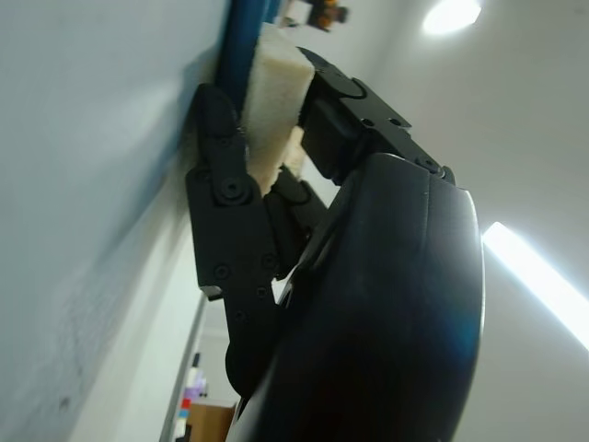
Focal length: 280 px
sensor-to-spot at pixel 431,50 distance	3.8 metres
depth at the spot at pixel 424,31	3.9 metres
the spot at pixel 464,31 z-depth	3.4 metres
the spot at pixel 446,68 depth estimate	3.6 metres
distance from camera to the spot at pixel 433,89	3.7 metres
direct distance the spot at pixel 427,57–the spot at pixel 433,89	0.5 metres
